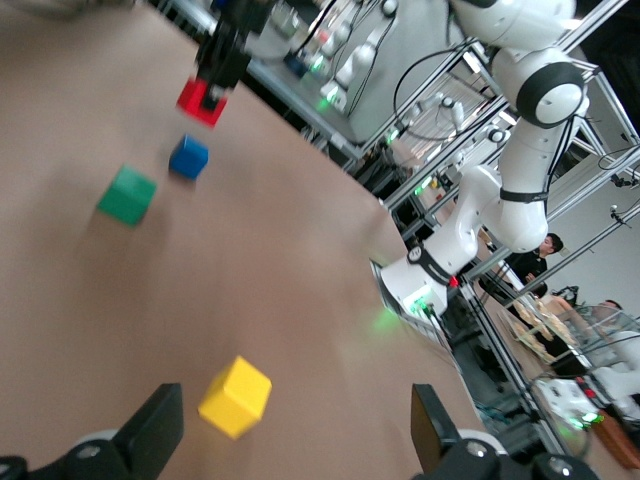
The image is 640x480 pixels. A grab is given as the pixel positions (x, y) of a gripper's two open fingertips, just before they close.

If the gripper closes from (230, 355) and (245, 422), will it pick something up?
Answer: No

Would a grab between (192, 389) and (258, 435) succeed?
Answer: Yes

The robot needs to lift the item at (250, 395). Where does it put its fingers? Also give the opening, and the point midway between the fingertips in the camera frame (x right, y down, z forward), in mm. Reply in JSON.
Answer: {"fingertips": [[206, 375], [257, 424]], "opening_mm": 78, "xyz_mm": [-99, 169, 418]}

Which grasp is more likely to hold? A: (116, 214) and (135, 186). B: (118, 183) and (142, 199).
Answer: A

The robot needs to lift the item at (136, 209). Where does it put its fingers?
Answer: [[99, 182], [151, 212]]

